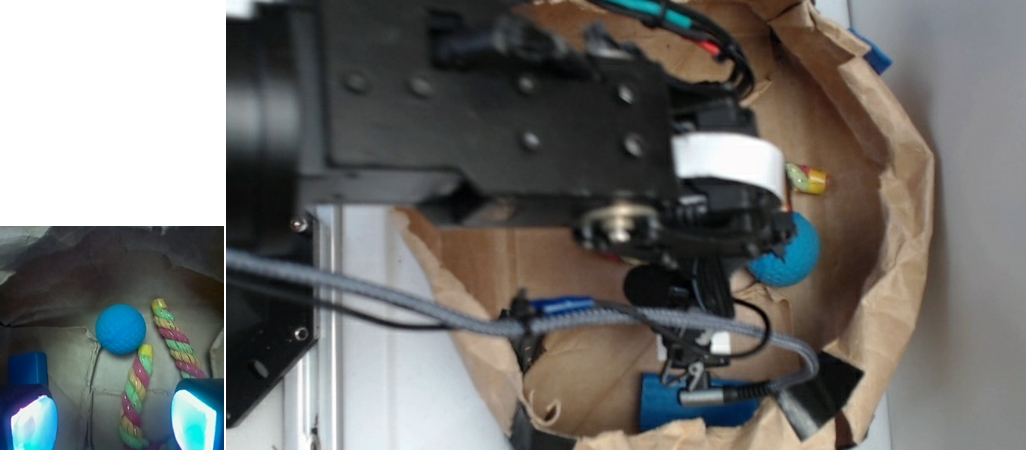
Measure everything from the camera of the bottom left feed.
Pixel (129,442) appears at a camera distance of 4.3 inches.
Given the small teal-blue textured ball seen at (120,329) and pixel (9,249), the farther one from the lens is the small teal-blue textured ball seen at (120,329).
The direct distance between the small teal-blue textured ball seen at (120,329) and the dark-blue rectangular block seen at (28,368) works out to 3.4 inches.
Depth-wise, of pixel (92,407) and pixel (190,300), the nearer is pixel (92,407).
